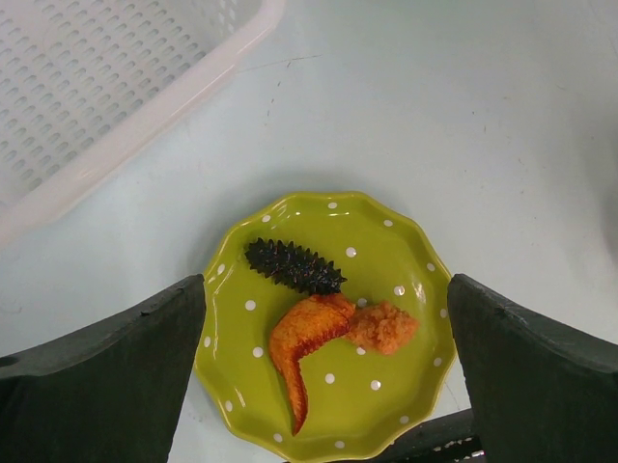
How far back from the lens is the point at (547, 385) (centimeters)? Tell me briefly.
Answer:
The camera is separated from the point at (547, 385) by 7.9 cm.
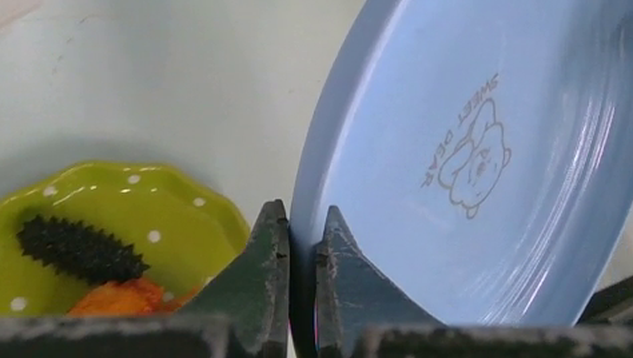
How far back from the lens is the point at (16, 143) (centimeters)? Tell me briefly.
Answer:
The camera is separated from the point at (16, 143) by 35.7 cm.
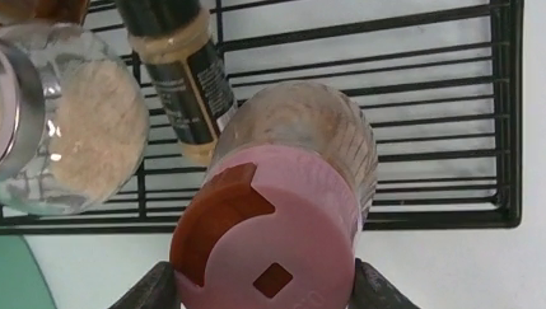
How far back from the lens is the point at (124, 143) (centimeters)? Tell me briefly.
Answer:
The camera is separated from the point at (124, 143) by 29.5 cm.
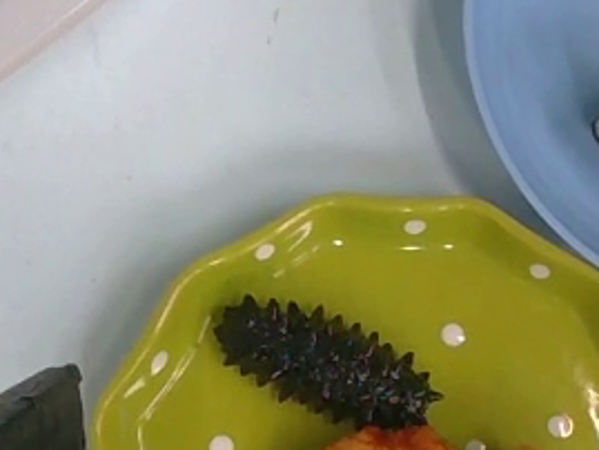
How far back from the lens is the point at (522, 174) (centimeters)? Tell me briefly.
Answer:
The camera is separated from the point at (522, 174) by 32.4 cm.
